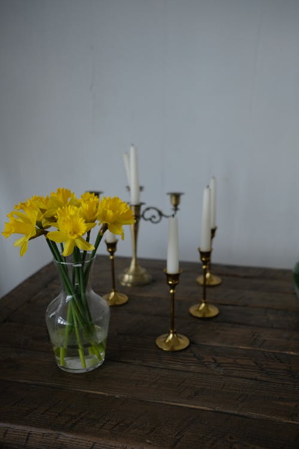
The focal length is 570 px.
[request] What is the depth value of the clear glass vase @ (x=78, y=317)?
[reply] 0.983 meters
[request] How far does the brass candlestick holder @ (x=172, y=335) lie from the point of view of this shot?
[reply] 1.079 meters
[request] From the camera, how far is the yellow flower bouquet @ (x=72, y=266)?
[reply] 0.966 meters
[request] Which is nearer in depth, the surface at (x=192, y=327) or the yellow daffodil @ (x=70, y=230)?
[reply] the yellow daffodil @ (x=70, y=230)
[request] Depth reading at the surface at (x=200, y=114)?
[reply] 1.673 meters
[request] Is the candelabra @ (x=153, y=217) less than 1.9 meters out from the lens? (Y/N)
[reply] Y
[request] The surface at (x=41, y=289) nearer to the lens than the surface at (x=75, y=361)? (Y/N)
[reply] N
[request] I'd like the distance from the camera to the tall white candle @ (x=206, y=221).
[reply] 1.132 meters
